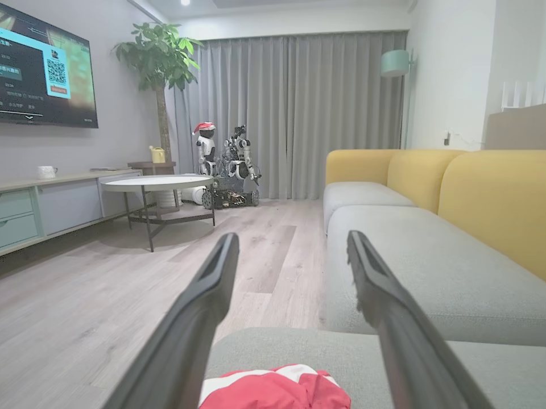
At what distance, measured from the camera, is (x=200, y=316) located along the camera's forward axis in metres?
0.072

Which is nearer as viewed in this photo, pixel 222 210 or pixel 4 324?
pixel 4 324

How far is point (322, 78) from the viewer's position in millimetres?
3631

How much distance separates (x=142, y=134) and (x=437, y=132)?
10.178 feet

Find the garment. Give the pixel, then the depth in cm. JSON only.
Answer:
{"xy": [272, 389], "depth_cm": 29.9}

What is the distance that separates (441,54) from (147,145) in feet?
10.489

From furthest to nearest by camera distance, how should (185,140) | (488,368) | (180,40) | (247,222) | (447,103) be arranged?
(185,140) → (180,40) → (247,222) → (447,103) → (488,368)

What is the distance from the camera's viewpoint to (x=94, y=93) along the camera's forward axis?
252.6 cm

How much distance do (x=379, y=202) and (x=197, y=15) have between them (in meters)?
3.589

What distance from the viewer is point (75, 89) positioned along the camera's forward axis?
233.7cm

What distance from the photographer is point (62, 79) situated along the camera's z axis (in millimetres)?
2212

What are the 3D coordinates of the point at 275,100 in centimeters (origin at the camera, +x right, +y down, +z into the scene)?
(4.5, -140.0, 378.7)

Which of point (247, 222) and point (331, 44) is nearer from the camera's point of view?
point (247, 222)

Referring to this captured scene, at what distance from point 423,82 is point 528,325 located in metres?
2.854

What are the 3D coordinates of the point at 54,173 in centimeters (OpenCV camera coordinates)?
(-153.5, -21.7, 201.3)

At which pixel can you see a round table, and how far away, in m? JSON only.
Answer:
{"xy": [157, 183], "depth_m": 1.979}

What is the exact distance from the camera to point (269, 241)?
83.87 inches

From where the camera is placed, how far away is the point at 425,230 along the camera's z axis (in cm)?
103.7

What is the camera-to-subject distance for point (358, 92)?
11.734 ft
